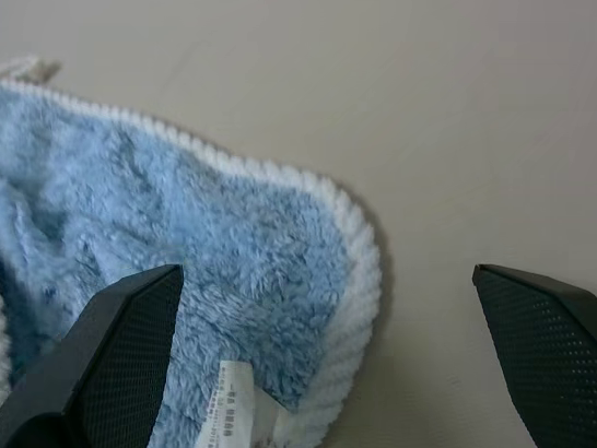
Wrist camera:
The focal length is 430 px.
Give the depth of the spot at column 144, row 145 relative to the camera. -> Depth: 155 millimeters.
In the actual world, the white care label at pixel column 233, row 423 is how far from the spot at column 265, row 355? -> Best guess: 18 millimeters.
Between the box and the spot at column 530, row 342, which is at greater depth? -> I'd need a view that shows the box, and this one doesn't.
